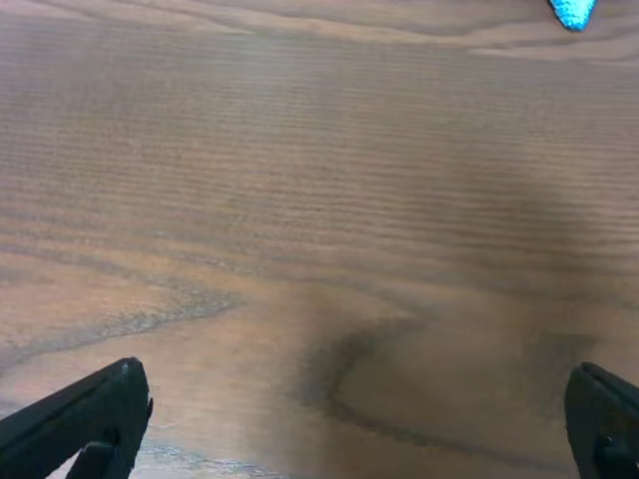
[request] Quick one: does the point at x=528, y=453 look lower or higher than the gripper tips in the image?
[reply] Lower.
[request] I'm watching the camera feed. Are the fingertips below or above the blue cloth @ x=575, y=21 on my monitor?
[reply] Below.
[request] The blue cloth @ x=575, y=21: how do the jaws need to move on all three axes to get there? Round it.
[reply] 15 centimeters to the right, 8 centimeters up, 24 centimeters forward.
